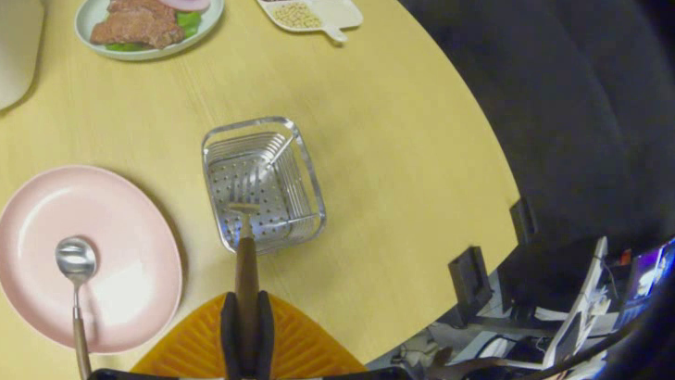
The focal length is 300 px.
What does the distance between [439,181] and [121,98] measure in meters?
0.43

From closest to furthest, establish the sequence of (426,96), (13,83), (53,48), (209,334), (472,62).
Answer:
(209,334)
(13,83)
(53,48)
(426,96)
(472,62)

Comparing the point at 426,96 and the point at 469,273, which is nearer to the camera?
the point at 469,273

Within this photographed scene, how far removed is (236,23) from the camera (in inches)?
13.37

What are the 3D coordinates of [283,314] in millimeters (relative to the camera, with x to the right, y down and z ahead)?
(-20, 62, 120)

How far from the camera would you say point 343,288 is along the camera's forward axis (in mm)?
331

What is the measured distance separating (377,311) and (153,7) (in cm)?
51.2

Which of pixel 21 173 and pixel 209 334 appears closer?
pixel 209 334

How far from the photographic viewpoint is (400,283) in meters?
0.36

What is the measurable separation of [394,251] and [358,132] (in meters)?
0.18

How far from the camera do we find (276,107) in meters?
0.34

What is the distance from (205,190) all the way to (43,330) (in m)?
0.26

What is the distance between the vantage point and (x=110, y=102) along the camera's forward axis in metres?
0.25

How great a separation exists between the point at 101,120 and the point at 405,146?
382 millimetres

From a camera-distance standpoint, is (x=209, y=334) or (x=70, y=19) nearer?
(x=209, y=334)

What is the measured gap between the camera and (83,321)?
0.645 feet

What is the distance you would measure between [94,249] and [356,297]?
291 mm

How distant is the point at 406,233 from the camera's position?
1.245 ft

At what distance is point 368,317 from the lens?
0.34 meters

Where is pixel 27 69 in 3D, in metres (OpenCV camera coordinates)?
(-0.347, -0.168, 0.182)

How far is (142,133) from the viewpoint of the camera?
0.27m

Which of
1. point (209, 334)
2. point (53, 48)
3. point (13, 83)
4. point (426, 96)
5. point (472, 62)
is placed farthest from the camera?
point (472, 62)

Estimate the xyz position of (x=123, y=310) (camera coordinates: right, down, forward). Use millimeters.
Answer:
(-198, 143, 221)
